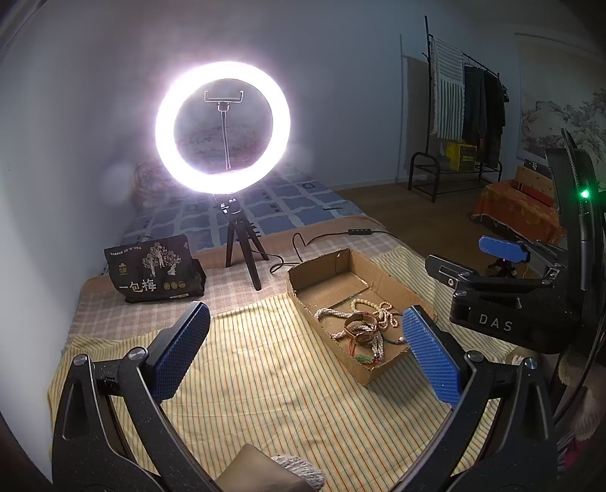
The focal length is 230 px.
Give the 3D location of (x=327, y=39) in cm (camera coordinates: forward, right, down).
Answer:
(130.4, 18.0, -154.6)

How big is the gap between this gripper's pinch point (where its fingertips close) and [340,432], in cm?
26.2

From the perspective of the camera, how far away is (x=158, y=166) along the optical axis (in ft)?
3.17

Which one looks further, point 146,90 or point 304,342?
point 146,90

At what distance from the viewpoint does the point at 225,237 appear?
751 millimetres

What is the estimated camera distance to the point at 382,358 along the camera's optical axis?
32.7 centimetres

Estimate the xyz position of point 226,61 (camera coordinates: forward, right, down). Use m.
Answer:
(0.303, -0.135, -0.311)

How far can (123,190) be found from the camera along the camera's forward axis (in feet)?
2.90

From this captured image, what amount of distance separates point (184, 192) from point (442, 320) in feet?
3.99

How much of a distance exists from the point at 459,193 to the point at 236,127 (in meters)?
2.13

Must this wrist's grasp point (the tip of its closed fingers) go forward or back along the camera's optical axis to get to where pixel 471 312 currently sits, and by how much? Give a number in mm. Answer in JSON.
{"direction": "back", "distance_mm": 32}

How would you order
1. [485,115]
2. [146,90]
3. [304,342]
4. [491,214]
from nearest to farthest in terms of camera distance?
[304,342] < [146,90] < [491,214] < [485,115]

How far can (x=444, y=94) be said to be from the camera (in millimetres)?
1442

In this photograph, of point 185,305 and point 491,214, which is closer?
point 185,305

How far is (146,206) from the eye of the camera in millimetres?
1025

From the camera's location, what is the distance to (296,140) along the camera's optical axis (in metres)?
1.68

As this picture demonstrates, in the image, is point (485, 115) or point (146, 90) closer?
point (146, 90)

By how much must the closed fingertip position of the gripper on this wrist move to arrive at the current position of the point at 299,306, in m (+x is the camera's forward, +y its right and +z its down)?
(0.283, -0.008, 0.087)

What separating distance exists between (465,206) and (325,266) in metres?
1.85

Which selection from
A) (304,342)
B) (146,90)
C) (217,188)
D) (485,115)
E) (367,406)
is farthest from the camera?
(485,115)

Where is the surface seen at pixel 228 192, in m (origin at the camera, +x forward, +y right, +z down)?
(0.447, -0.151, -0.094)

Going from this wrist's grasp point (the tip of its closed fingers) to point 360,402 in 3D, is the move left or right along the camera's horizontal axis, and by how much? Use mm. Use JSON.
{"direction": "right", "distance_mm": 84}

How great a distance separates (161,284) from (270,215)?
0.51 metres

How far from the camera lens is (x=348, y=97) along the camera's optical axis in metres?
1.63

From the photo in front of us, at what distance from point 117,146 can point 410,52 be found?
2489 millimetres

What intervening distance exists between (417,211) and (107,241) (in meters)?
1.89

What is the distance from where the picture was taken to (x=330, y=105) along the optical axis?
1625 millimetres
